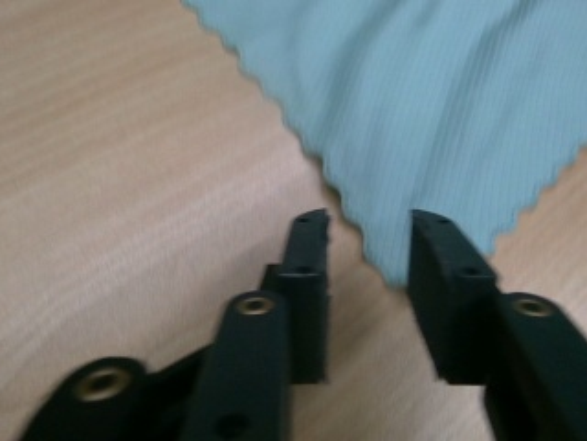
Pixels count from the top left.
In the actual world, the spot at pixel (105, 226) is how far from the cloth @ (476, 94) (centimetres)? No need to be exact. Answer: 14 cm
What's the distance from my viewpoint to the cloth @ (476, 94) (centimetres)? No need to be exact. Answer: 15 cm
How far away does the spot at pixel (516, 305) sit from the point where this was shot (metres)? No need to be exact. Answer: 0.07 m
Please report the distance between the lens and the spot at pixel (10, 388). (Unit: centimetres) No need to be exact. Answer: 11 cm
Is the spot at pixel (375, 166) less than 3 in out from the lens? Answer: nope
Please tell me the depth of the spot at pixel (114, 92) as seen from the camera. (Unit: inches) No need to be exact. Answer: 6 in
